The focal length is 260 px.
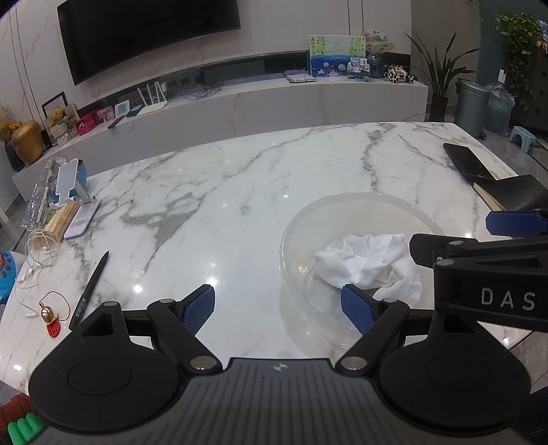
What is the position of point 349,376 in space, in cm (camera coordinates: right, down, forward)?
(1.7, 3.6, 5.4)

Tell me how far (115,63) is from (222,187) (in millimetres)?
1477

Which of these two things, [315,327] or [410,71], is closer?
[315,327]

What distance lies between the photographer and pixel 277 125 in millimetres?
1425

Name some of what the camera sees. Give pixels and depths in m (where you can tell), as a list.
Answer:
- towel (362, 257): 0.247 m
- black pen (91, 286): 0.285 m
- red-and-gold charm (50, 317)
- bowl (359, 205): 0.261 m
- phone stand (69, 183): 0.359 m

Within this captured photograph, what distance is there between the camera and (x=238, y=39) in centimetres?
121.9

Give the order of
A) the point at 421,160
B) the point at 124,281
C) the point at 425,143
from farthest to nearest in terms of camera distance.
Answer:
the point at 425,143, the point at 421,160, the point at 124,281

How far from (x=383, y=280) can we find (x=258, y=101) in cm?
134.4

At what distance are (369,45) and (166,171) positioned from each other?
61.06 inches

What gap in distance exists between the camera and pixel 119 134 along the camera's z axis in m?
1.28

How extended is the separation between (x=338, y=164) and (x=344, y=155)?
3.7cm

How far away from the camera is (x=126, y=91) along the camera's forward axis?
4.267 feet

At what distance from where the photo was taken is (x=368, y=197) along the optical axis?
0.853 ft

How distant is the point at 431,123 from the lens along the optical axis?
1.916 ft

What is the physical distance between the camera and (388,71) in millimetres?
1322

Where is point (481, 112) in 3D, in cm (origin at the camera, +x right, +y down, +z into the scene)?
(140.5, -80.7, 121.9)

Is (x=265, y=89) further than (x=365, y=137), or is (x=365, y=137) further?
(x=265, y=89)

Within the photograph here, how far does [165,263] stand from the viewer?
1.035ft
